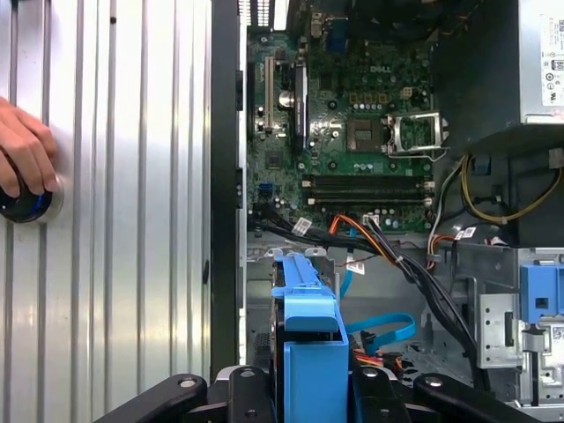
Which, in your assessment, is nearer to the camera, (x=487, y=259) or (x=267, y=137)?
(x=487, y=259)

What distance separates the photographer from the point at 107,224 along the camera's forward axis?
43.1 cm

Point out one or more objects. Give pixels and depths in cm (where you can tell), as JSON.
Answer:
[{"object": "loose blue cable", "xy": [404, 333]}, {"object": "round black-and-blue knob", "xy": [26, 205], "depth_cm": 39.0}]

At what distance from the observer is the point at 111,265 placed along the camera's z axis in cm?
43.0

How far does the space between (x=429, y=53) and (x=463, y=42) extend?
0.07 metres

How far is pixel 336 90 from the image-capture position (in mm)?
429

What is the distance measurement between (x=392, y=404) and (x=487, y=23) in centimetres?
37.6

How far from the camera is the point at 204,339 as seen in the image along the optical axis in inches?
17.18

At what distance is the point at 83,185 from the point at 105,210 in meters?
0.04

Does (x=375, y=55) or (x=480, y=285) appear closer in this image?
(x=480, y=285)

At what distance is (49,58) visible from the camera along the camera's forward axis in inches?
17.03

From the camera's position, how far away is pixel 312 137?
0.43 meters

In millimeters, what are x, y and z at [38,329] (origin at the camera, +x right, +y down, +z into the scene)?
(-295, 139, 422)

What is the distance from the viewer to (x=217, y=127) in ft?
0.86

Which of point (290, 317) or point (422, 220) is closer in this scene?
point (290, 317)

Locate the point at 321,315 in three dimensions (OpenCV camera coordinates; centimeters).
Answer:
(1.3, 3.3, 11.4)

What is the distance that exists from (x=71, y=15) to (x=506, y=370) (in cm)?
61.6

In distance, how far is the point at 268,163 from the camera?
0.42 meters
